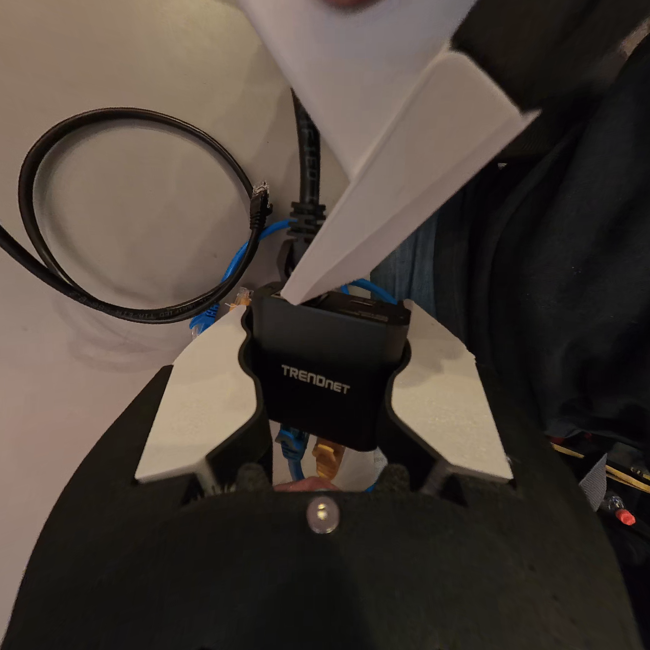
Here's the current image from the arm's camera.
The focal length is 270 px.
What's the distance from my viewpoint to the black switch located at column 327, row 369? roughly 9.0 cm
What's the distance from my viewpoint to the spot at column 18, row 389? roughly 18.6 cm
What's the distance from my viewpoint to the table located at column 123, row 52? roughly 17.7 cm
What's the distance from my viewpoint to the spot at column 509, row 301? roughly 28.0 cm
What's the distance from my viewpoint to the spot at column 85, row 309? roughly 19.3 cm
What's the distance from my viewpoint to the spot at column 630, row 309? roughly 21.7 cm
